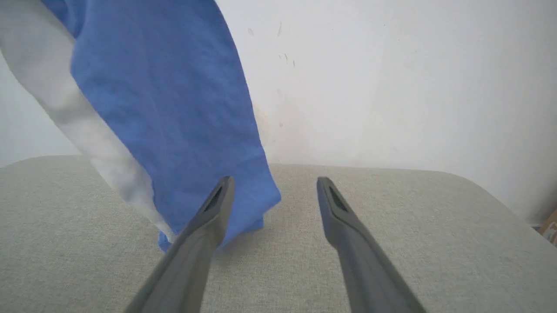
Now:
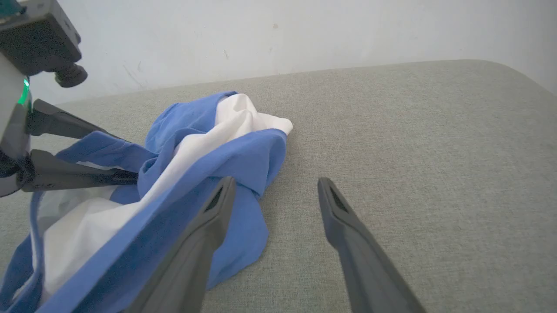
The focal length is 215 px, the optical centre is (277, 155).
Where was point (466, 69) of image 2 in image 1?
[436, 181]
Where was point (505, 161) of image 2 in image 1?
[470, 271]
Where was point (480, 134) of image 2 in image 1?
[448, 244]
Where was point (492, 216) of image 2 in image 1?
out of view
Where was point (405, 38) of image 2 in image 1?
[386, 147]
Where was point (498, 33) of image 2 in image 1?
[462, 151]
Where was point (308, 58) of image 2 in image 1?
[305, 151]
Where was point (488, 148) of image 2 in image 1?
[456, 257]
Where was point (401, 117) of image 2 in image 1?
[382, 219]
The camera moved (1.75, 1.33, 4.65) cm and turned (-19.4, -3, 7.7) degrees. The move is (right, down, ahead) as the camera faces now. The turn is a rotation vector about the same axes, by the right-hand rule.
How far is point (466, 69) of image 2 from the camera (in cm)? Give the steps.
Match in image 1: (436, 181)
Lens distortion: too large to triangulate
Depth ≈ 35.6 cm
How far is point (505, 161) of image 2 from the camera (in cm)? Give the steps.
Match in image 1: (470, 271)
Lens distortion: too large to triangulate
Depth ≈ 21.4 cm
